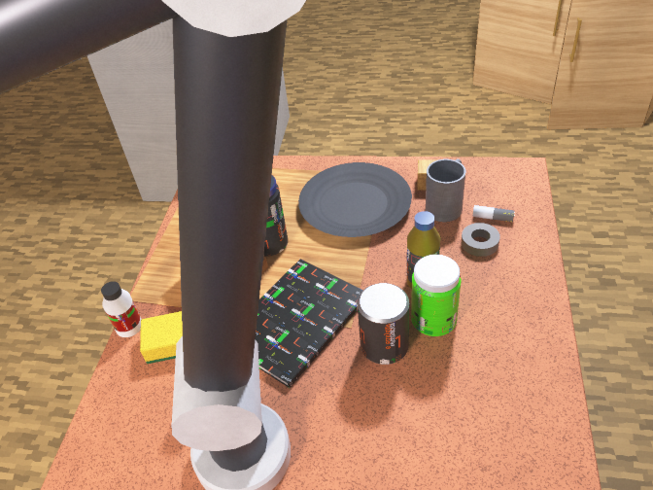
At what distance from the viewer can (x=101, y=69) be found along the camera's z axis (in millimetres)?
2075

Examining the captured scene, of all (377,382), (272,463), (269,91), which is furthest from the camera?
(377,382)

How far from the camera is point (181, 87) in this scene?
43.8 cm

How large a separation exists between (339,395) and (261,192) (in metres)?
0.497

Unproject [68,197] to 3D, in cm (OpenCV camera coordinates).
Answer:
(-108.6, -19.8, 256.7)

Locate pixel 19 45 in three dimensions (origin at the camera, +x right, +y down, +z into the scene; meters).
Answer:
(-0.192, -0.125, 0.381)

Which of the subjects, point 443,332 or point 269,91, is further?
point 443,332

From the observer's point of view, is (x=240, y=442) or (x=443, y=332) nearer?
(x=240, y=442)

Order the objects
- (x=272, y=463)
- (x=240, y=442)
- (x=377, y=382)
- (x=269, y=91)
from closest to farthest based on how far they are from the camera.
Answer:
(x=269, y=91)
(x=240, y=442)
(x=272, y=463)
(x=377, y=382)

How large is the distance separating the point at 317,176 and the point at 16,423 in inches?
49.96

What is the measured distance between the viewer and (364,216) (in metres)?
1.181

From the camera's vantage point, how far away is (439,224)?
3.795ft

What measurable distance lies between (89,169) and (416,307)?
214.6 cm

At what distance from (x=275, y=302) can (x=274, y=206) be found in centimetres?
16.3

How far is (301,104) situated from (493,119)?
2.809 feet

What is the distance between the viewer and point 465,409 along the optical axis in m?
0.891

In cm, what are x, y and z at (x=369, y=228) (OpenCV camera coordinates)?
(7.8, -2.9, 114.3)

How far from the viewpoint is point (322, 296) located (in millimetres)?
1040

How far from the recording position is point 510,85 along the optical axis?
2772mm

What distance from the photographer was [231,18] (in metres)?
0.372

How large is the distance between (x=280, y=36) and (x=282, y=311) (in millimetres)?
653

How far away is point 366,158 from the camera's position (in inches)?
51.62
